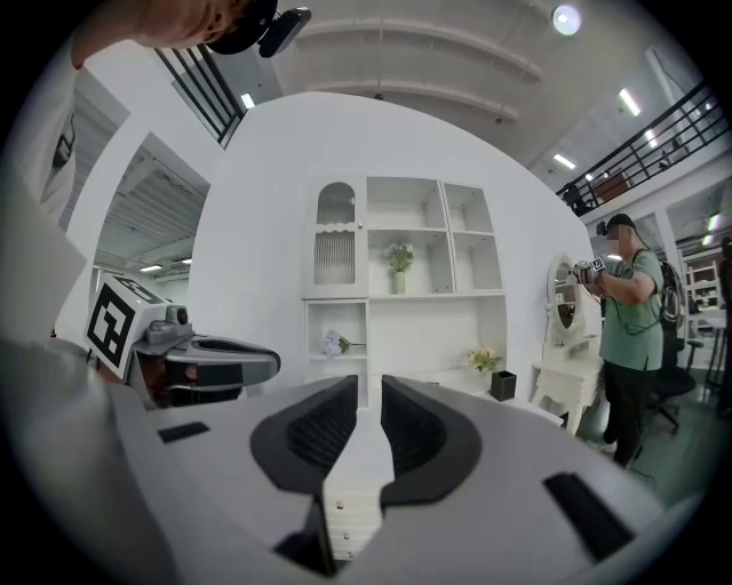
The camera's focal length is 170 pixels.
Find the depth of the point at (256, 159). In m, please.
The depth is 0.988 metres.
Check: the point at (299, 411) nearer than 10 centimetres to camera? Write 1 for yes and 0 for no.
1
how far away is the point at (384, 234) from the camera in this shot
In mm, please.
I'd estimate 842 millimetres.
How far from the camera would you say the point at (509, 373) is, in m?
Roughly 0.663 metres from the viewpoint.
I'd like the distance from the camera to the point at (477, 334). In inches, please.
Its depth is about 38.5 inches.
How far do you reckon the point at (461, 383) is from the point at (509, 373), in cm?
approx 28.0 centimetres
